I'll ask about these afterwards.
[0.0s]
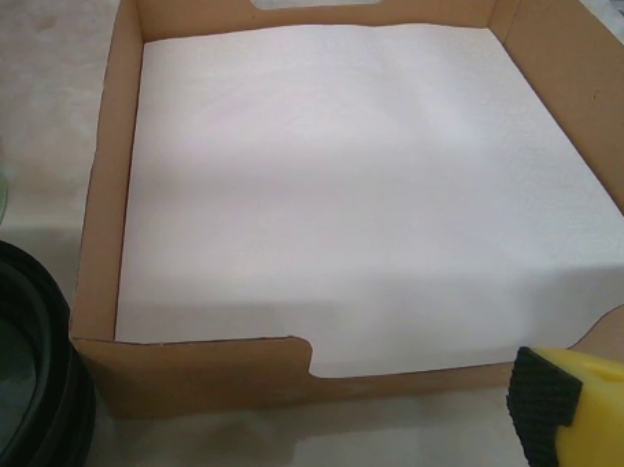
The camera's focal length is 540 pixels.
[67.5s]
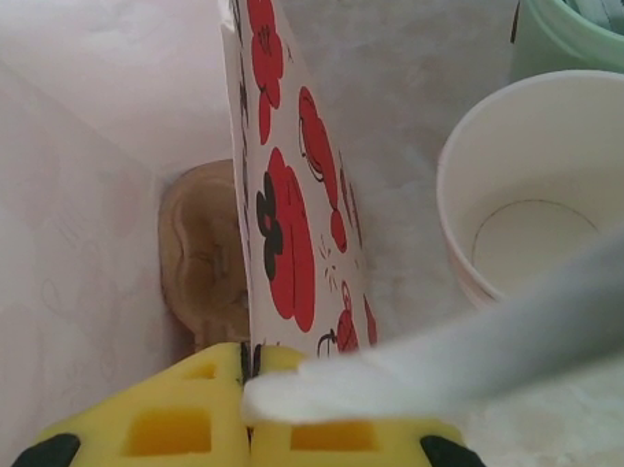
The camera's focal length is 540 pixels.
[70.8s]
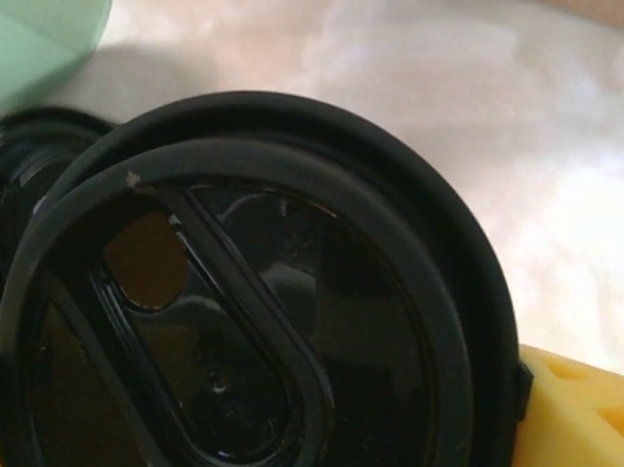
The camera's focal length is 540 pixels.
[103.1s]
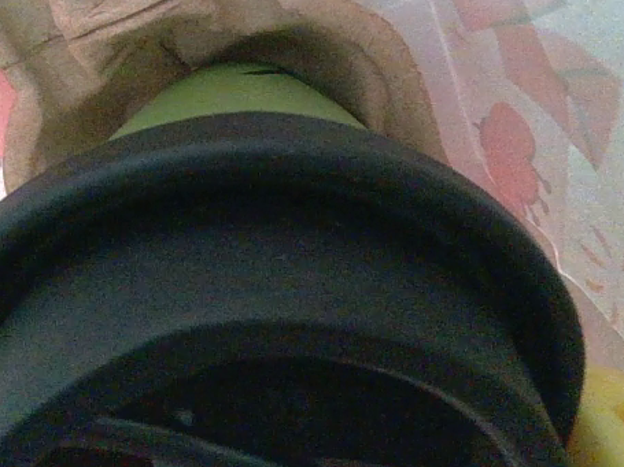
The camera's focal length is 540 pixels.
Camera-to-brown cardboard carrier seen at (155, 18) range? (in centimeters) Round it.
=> ~12 cm
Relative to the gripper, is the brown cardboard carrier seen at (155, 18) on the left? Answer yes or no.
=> Yes
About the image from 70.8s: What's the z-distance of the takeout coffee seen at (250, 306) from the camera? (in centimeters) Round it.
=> ~8 cm
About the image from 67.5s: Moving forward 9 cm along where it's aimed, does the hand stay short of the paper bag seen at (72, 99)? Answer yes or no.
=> Yes
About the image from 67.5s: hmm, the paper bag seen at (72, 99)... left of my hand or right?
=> Left
